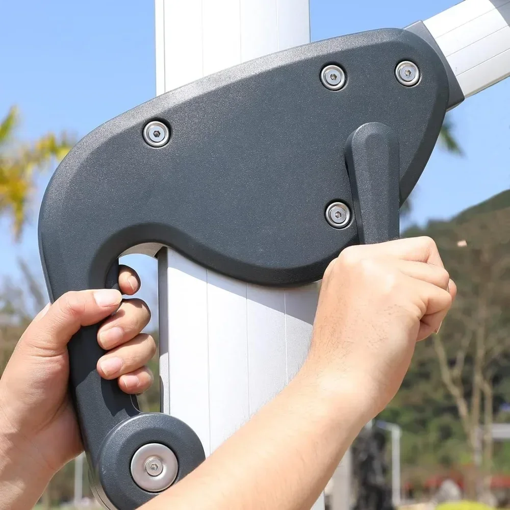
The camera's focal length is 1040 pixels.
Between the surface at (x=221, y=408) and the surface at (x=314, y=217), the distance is twelve centimetres.
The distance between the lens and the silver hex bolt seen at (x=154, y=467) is fifty-eight centimetres.
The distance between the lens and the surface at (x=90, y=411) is sixty centimetres.
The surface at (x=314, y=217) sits sixty centimetres from the camera.
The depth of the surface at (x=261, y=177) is sixty centimetres.
